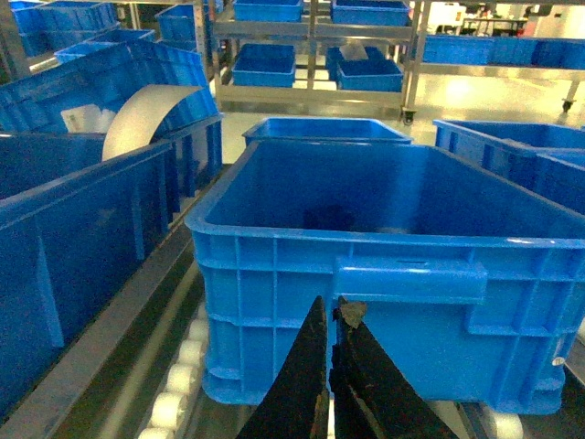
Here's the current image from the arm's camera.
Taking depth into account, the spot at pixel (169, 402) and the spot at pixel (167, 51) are 67.9 cm apart.
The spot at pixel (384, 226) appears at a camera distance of 67.3 cm.
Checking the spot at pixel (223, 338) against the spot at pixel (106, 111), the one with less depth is the spot at pixel (223, 338).
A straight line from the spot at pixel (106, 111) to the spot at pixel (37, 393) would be 49.5 cm long.
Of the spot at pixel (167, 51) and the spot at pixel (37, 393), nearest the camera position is the spot at pixel (37, 393).
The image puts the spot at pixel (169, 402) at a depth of 31.6 cm.
